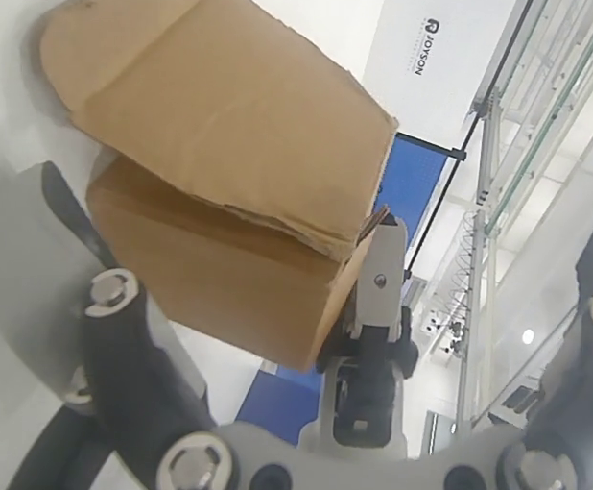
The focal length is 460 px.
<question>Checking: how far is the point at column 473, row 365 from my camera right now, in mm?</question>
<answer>roughly 6304 mm</answer>
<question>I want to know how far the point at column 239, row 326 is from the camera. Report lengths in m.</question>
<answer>roughly 0.175 m</answer>
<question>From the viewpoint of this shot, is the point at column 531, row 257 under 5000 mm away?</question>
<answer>no</answer>
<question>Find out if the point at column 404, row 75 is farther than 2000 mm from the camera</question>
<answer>yes</answer>
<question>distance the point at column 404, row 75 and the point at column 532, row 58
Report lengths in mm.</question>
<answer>roughly 3509 mm</answer>
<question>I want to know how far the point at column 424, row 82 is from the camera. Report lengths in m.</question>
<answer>roughly 3.105 m</answer>
